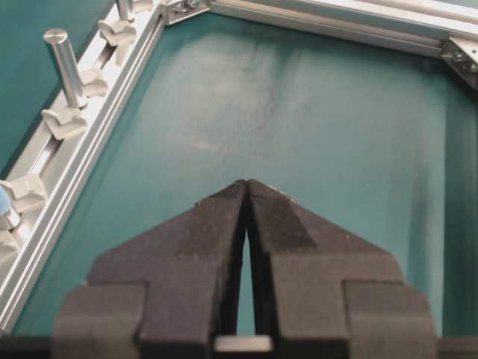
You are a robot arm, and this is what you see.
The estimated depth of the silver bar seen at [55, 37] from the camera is 0.239 m.
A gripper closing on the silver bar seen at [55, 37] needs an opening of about 0.011 m.
